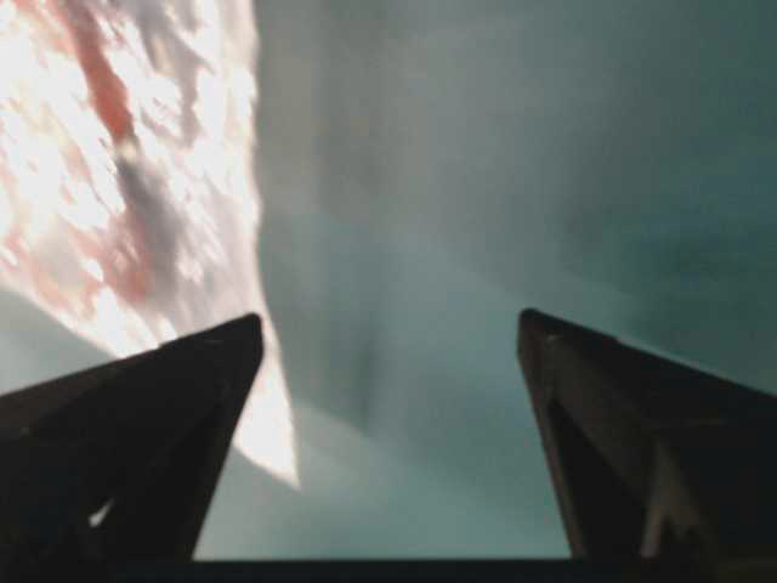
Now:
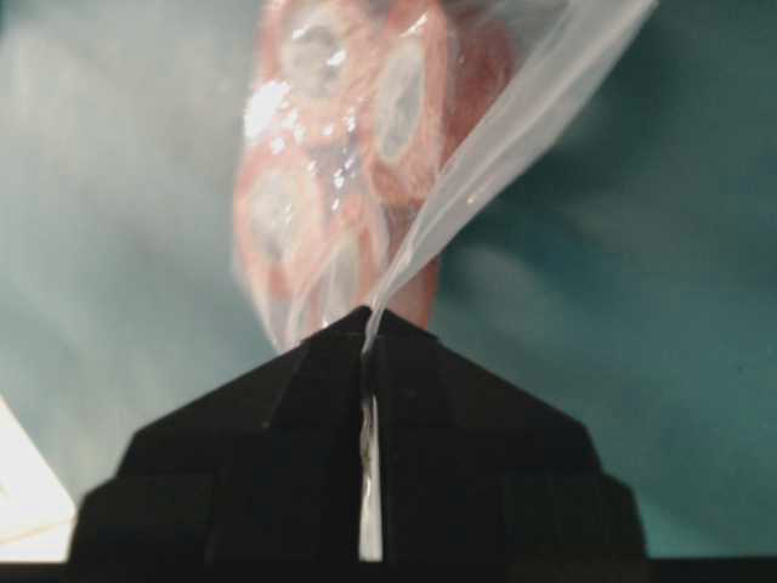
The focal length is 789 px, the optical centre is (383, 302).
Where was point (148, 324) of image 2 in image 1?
out of view
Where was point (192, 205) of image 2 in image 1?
out of view
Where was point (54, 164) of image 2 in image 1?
out of view
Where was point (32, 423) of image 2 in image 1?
out of view
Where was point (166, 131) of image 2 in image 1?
out of view
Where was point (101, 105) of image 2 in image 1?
out of view
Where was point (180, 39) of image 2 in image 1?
out of view
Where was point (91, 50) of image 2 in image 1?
out of view
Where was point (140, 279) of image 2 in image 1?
out of view
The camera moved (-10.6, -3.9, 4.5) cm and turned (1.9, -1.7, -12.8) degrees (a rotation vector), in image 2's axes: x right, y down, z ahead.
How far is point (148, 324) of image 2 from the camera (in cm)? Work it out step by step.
Match in image 1: out of view, so can't triangulate
Depth by eye ≈ 40.9 cm
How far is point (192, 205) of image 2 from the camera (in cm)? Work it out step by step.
Match in image 1: out of view, so can't triangulate
Depth by eye ≈ 35.6 cm
